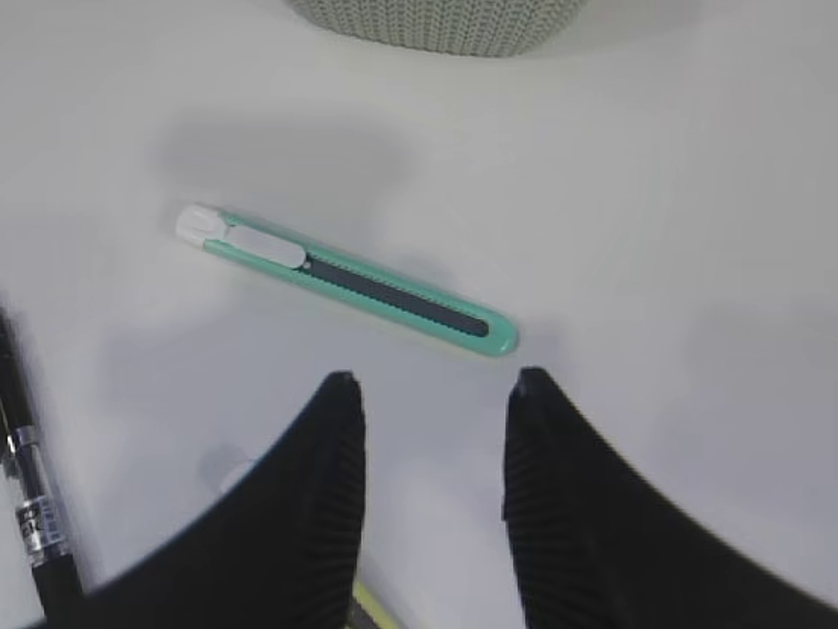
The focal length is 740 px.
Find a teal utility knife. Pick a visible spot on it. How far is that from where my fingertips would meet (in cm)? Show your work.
Where the fingertips would meet: at (431, 391), depth ≈ 12.1 cm
Teal utility knife: at (264, 248), depth ≈ 26.6 cm
Ahead = object depth − fingertip depth = 26.6 − 12.1 = 14.5 cm
Right of the fingertips ≈ -6.1 cm
Down from the fingertips ≈ -2.1 cm
Distance = √(ahead² + right² + down²) = √(14.5² + (-6.1)² + (-2.1)²) = 15.9 cm
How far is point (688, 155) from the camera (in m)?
0.303
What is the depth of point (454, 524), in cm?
24.8
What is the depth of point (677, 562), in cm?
6.9
